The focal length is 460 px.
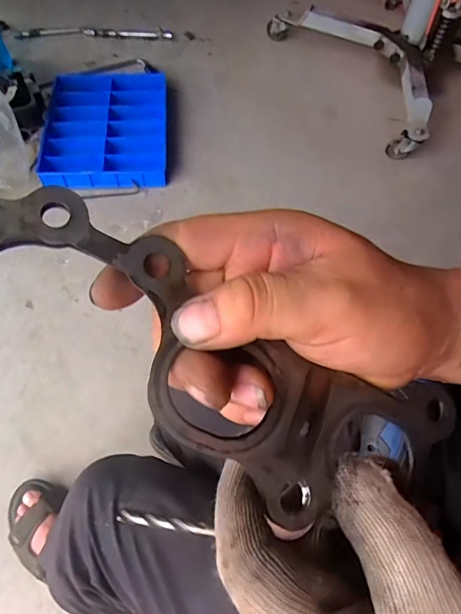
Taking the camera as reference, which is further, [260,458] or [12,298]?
[12,298]

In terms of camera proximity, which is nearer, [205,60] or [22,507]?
[22,507]

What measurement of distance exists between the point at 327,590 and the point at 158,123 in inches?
54.33

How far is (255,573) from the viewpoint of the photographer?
158 millimetres

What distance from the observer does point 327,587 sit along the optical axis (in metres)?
0.160

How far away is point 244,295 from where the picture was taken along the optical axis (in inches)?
6.47

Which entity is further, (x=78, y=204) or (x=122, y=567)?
(x=122, y=567)

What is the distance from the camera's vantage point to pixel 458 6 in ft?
4.583

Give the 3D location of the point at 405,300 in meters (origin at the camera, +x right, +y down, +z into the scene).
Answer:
(0.068, -0.002, 0.178)

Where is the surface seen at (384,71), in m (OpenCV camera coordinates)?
(0.513, -0.783, 1.527)

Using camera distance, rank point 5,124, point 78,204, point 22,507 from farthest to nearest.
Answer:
point 5,124
point 22,507
point 78,204

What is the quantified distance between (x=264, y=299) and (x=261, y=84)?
131.6cm

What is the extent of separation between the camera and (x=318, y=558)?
0.575 feet

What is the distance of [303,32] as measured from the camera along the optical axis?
162.7 cm

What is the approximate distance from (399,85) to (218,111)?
2.003 ft

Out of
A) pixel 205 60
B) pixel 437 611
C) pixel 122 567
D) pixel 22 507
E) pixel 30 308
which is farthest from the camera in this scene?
pixel 205 60

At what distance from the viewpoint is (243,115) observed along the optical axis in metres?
1.367

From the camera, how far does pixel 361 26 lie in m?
1.550

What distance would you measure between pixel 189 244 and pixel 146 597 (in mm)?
321

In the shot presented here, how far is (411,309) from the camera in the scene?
0.177 meters

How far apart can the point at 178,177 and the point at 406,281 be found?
121.7cm

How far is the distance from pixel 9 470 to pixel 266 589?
0.920 meters

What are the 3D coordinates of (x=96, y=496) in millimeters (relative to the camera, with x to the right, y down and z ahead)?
(-121, 170, 412)
